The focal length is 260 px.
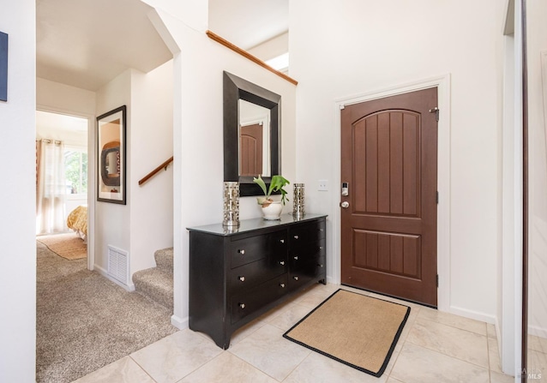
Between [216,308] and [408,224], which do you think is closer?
[216,308]

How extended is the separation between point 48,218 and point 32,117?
6.49 meters

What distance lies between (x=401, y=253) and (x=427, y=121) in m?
1.26

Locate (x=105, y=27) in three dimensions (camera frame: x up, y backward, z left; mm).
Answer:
(1334, -2122, 1374)

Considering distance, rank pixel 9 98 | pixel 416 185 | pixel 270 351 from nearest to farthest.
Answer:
pixel 9 98
pixel 270 351
pixel 416 185

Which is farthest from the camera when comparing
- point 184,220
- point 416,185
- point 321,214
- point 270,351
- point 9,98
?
point 321,214

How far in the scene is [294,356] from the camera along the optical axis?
168 cm

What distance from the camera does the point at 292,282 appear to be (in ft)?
7.92

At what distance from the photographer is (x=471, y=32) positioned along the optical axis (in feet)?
7.17

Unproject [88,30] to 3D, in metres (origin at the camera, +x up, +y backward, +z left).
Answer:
(1.33, -2.16, 1.53)

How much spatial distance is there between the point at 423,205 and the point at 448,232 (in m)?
0.31

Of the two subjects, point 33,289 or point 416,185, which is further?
point 416,185

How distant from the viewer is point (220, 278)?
5.85 feet

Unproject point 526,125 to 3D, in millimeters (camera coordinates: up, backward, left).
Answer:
(249, -982, -957)

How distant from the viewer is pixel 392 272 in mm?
2586

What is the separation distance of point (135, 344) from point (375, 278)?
2.21 meters

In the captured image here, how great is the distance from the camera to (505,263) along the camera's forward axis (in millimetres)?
1566

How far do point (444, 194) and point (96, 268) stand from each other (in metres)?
4.11

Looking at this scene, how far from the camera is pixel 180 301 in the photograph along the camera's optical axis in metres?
2.04

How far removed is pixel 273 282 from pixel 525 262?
160cm

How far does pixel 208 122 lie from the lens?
224 cm

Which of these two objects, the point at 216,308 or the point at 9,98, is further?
the point at 216,308

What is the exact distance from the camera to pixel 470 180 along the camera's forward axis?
2188mm
